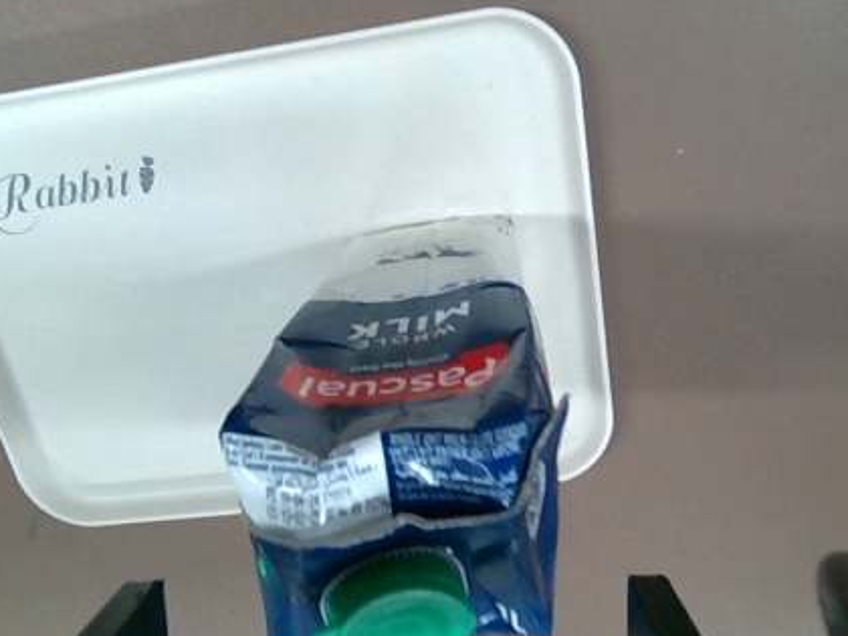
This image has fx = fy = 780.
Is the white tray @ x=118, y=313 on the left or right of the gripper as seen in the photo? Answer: Left.
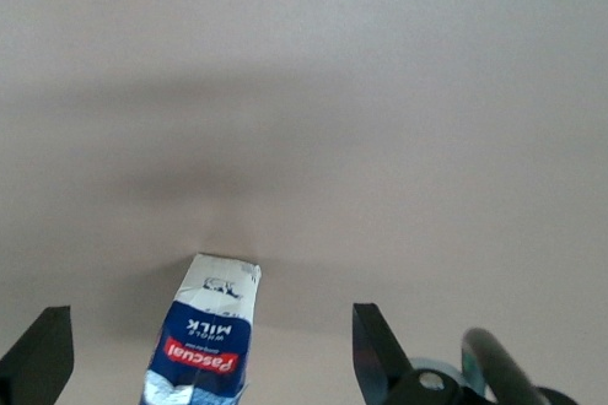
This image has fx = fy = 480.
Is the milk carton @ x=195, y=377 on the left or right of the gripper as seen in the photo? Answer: Left.
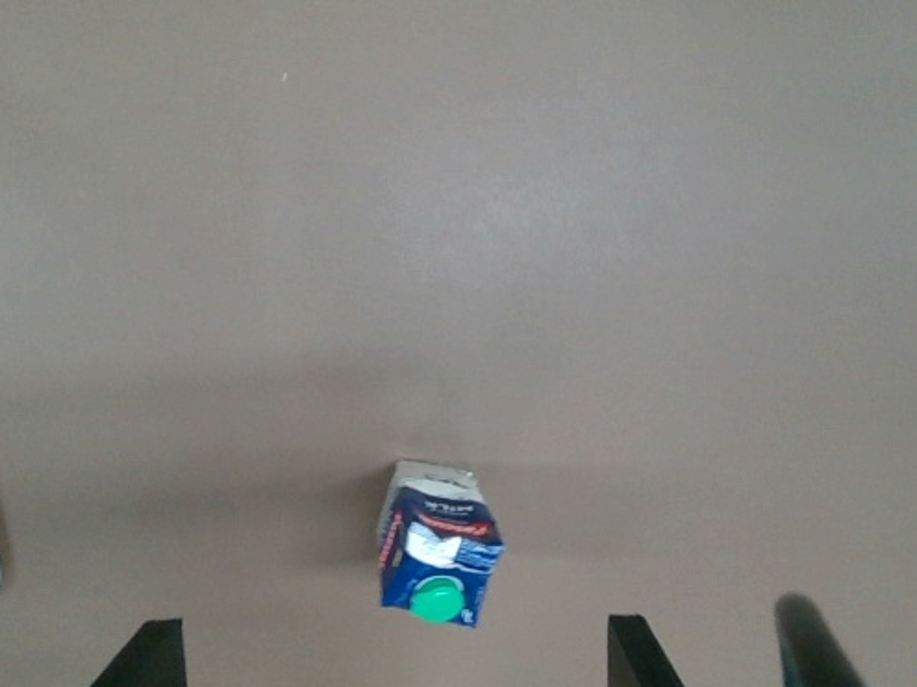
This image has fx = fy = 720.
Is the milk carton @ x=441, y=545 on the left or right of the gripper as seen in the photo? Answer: Right.
